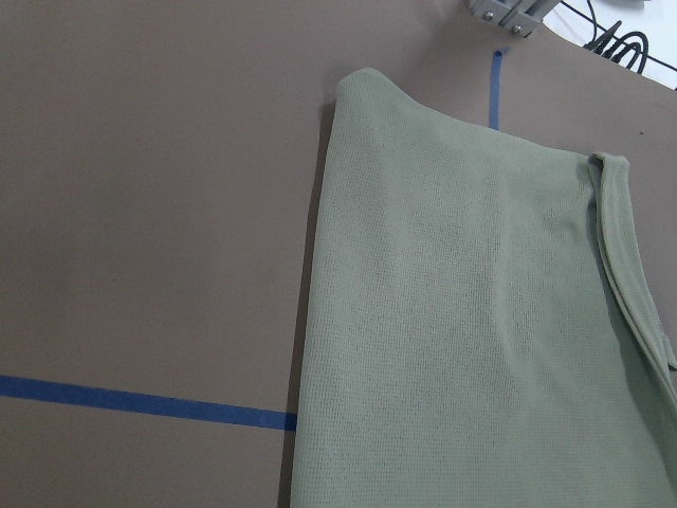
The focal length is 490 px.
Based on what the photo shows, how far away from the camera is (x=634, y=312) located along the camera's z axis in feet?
1.399

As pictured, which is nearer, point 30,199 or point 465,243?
point 30,199

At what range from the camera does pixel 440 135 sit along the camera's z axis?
1.328 ft

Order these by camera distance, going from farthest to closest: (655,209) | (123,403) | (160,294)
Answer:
(655,209), (160,294), (123,403)

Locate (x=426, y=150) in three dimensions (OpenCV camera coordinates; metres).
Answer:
(0.071, -0.085, 0.395)

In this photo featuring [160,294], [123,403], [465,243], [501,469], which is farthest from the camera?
[465,243]

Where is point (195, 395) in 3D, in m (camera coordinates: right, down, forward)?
(-0.082, 0.079, 0.281)

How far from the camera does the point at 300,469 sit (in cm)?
28.6

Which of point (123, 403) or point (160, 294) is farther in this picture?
point (160, 294)

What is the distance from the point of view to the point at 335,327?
1.049ft

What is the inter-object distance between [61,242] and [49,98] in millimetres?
92

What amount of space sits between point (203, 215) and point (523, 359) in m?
0.253

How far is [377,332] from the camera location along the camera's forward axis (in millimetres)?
331

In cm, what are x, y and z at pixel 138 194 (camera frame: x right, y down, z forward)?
(-12.3, -3.8, 30.1)

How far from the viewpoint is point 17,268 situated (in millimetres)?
266

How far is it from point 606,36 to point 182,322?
0.572m

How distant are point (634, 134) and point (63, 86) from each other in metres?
0.514

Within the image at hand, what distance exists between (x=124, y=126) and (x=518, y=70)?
0.354 meters

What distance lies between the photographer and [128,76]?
0.320 meters

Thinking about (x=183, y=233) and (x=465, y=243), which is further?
(x=465, y=243)

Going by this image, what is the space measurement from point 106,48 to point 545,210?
359mm

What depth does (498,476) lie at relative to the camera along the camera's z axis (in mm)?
335

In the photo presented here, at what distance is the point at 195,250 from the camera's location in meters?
0.304
